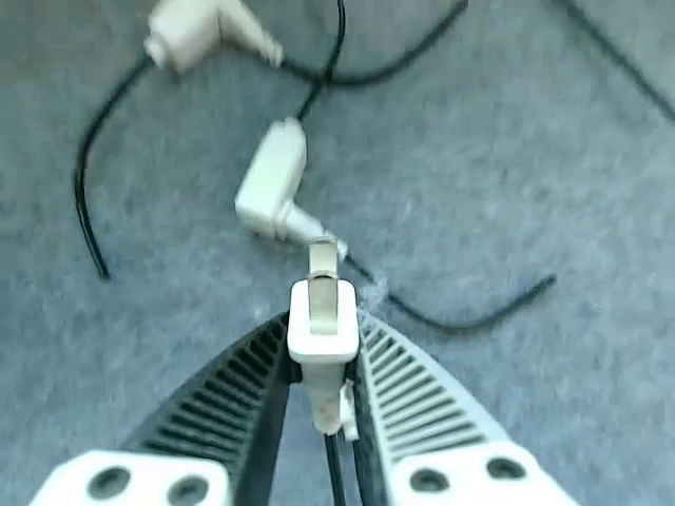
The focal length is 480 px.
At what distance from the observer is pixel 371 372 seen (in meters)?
0.101

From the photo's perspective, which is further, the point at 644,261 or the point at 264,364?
the point at 644,261

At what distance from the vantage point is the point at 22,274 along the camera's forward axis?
0.810 feet

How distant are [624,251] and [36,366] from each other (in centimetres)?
31.0

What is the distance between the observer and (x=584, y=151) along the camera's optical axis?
269 mm

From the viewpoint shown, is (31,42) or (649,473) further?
(31,42)

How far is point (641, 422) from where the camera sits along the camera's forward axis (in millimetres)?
238

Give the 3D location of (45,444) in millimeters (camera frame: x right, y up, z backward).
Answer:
(-139, -91, -228)

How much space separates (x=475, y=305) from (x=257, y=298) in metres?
0.113

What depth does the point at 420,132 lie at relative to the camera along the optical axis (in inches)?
10.58

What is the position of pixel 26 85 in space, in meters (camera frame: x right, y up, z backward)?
(-0.176, 0.095, -0.270)

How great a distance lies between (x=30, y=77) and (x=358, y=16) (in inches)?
7.55

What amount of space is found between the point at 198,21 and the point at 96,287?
0.150 metres

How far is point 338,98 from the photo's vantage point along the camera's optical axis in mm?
272

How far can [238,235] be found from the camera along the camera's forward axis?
0.254m

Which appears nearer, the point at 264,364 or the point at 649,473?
the point at 264,364

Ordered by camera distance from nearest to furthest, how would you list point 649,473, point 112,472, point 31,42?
1. point 112,472
2. point 649,473
3. point 31,42

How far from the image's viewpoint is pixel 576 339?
0.810ft

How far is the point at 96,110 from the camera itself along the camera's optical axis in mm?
268

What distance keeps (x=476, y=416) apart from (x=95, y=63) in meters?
0.284

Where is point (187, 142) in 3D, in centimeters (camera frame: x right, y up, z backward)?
(-8.3, 6.1, -26.4)

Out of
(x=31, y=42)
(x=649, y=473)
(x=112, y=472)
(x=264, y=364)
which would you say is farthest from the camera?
(x=31, y=42)

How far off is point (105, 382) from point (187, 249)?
2.99 inches
